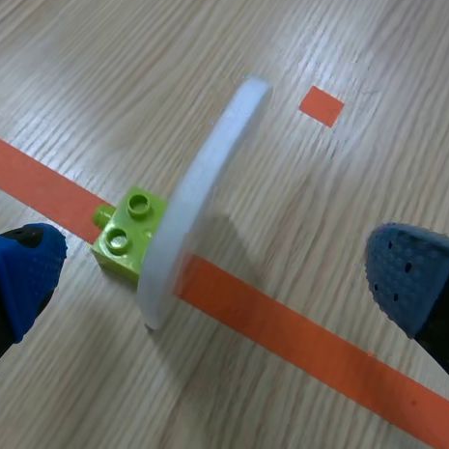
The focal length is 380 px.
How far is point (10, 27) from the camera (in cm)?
20.4
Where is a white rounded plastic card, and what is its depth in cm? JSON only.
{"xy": [175, 238], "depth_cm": 7.7}
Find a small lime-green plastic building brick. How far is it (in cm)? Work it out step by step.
Location: (129, 224)
Endpoints: (108, 268), (139, 188)
Size in pixels = √((139 − 108)² + (268 − 188)²) = 86 px
Actual size ≈ 3.5 cm
Depth = focal length × actual size ÷ size in pixels = 380 × 3.5 ÷ 86 = 15.5 cm
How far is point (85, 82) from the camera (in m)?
0.196
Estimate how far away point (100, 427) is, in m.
0.145
